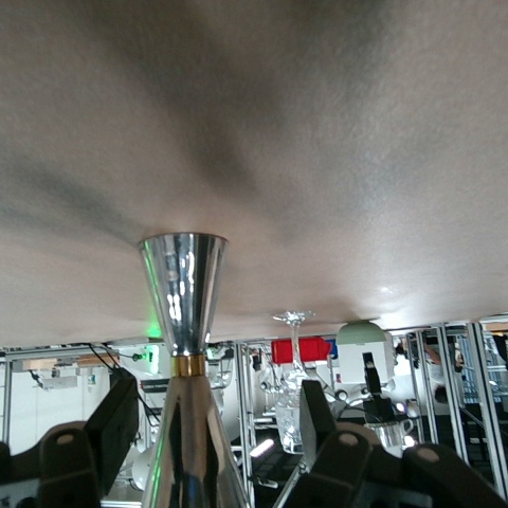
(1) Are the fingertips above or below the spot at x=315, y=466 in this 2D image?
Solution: Above
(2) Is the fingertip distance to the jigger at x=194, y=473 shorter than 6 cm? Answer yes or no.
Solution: Yes
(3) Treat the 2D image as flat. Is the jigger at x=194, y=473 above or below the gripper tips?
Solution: Below
